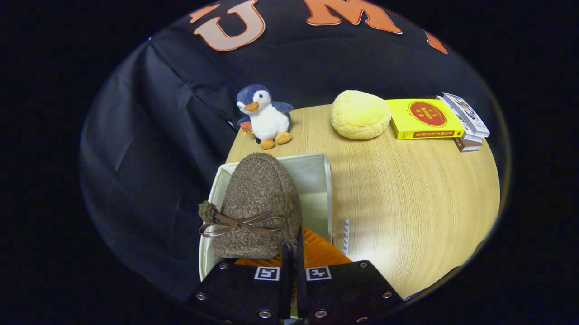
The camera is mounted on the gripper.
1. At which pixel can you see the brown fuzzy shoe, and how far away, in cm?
(257,203), 13.0 centimetres
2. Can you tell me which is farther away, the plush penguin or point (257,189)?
the plush penguin
